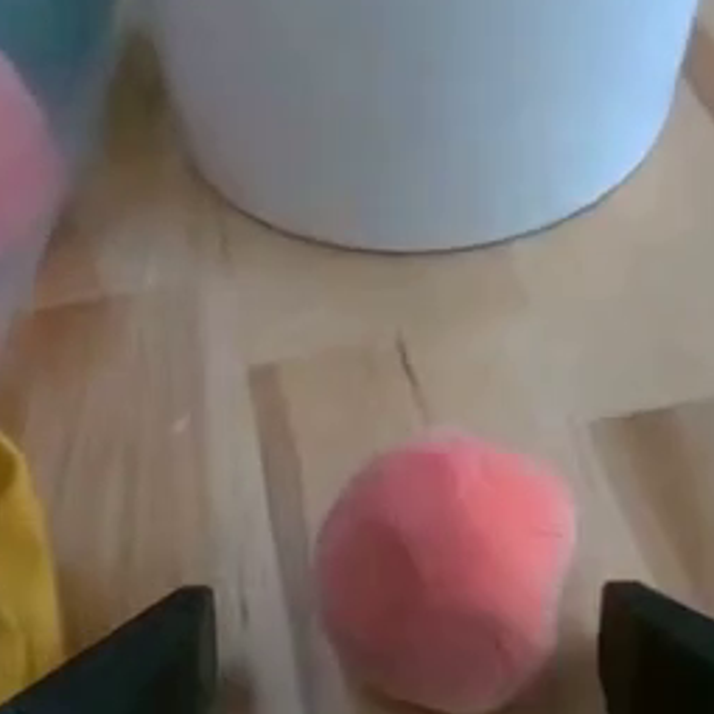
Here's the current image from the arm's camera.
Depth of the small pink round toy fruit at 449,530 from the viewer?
approx. 9.8 centimetres

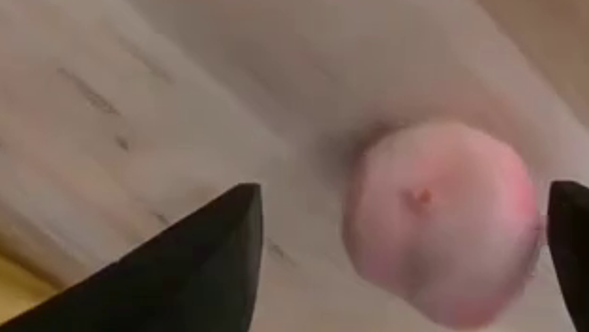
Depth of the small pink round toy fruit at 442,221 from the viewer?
approx. 9.0 centimetres

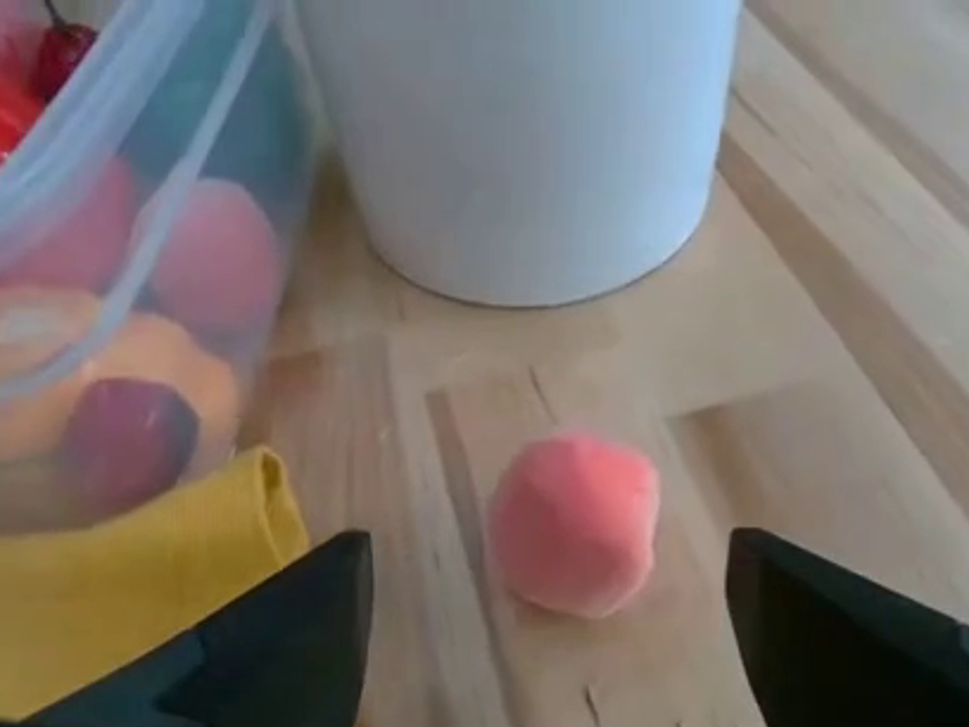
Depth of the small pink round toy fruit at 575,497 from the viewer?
approx. 12.6 centimetres

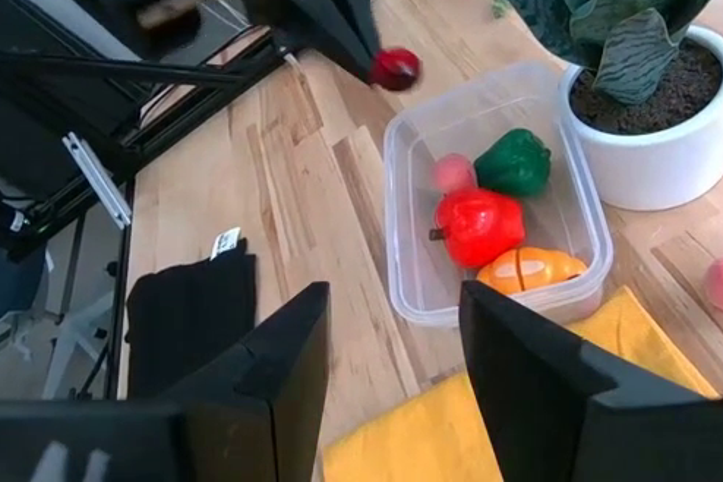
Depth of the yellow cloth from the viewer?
approx. 29.8 centimetres

